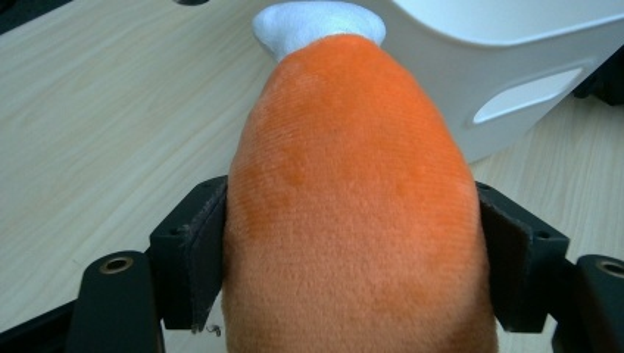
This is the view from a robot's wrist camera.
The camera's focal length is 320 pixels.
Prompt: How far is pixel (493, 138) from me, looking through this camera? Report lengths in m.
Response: around 0.237 m

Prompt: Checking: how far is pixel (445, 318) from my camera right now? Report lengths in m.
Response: around 0.064 m

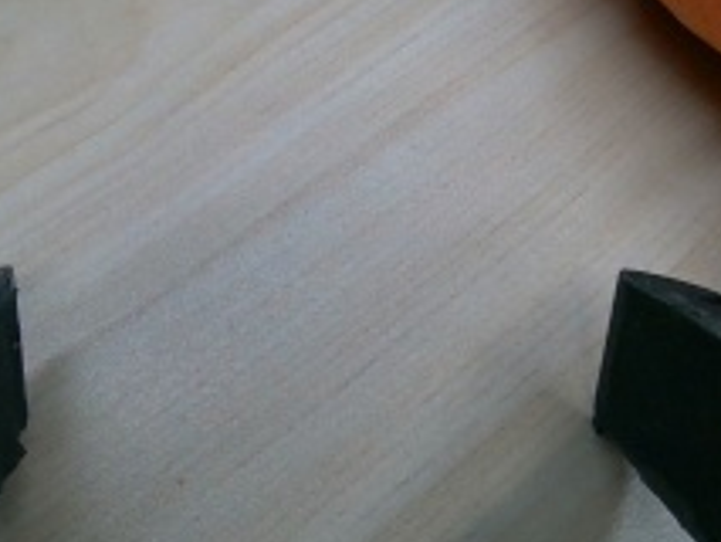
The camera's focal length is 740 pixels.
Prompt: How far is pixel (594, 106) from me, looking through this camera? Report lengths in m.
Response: around 0.137 m

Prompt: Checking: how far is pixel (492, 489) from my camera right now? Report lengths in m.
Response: around 0.103 m

